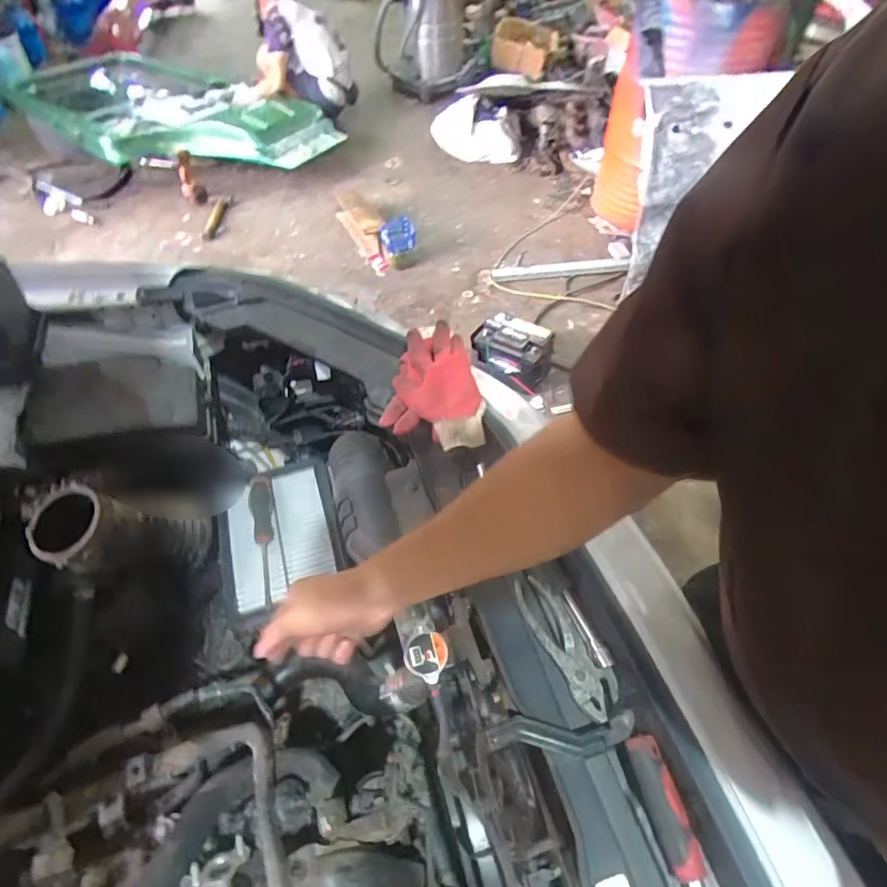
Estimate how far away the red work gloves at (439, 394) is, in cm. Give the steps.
Opposite edges: (444, 321), (445, 451)
Actual size ≈ 17.9 cm
Apparent size = √((445 - 444)² + (451 - 321)²) = 130 px
Focal length ≈ 510 px
Depth = focal length · actual size / apparent size = 510 · 17.9 / 130 = 70.2 cm
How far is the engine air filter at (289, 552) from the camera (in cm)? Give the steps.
Opposite edges: (319, 463), (239, 617)
Actual size ≈ 25.6 cm
Apparent size = √((319 - 239)² + (617 - 463)²) = 174 px
Depth = focal length · actual size / apparent size = 510 · 25.6 / 174 = 75.0 cm
